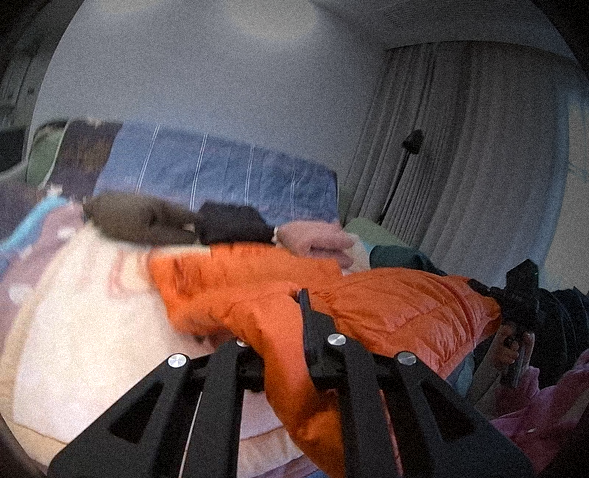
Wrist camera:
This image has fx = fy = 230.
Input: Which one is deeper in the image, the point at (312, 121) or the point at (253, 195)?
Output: the point at (312, 121)
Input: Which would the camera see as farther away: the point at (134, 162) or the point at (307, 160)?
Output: the point at (307, 160)
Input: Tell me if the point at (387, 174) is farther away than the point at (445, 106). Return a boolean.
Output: true
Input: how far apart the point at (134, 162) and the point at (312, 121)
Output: ~4 feet
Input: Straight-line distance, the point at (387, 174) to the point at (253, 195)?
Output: ~3 feet
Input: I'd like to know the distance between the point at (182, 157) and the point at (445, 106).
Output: ~6 feet
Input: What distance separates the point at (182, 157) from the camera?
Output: ~4 feet
